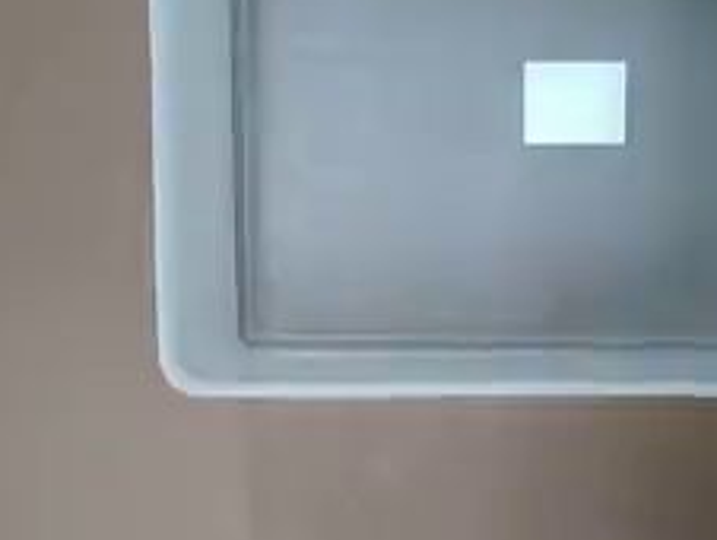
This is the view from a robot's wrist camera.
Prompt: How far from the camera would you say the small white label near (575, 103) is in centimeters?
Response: 55 cm

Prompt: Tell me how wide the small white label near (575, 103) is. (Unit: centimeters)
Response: 5 cm

